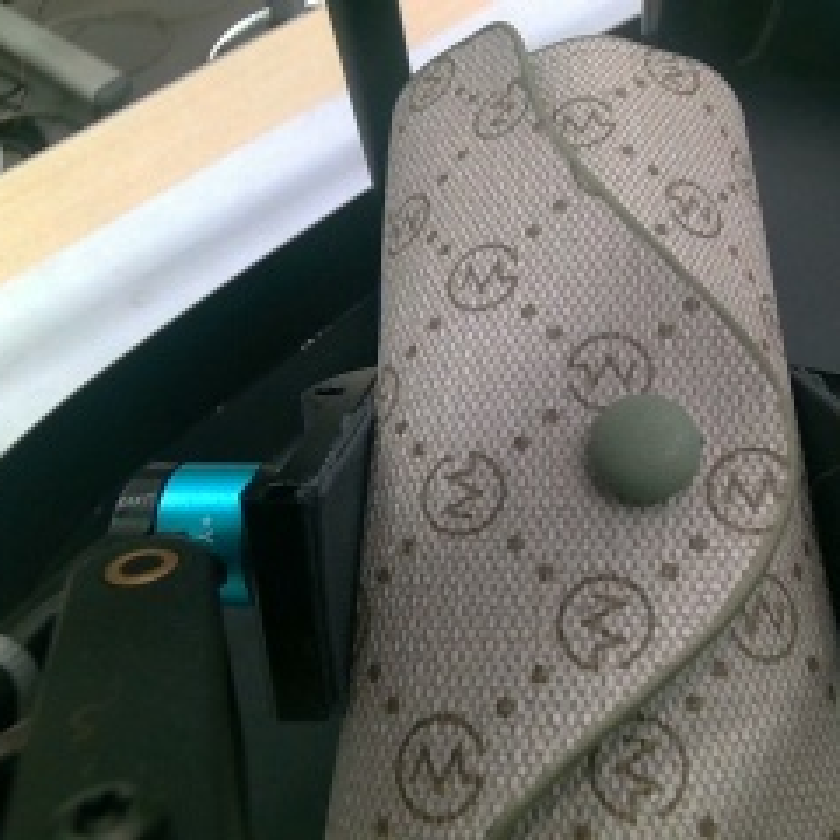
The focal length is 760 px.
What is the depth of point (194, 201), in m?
0.220
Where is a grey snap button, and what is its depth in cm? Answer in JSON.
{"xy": [642, 432], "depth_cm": 8.5}
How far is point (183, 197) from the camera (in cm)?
22.1
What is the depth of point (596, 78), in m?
0.117
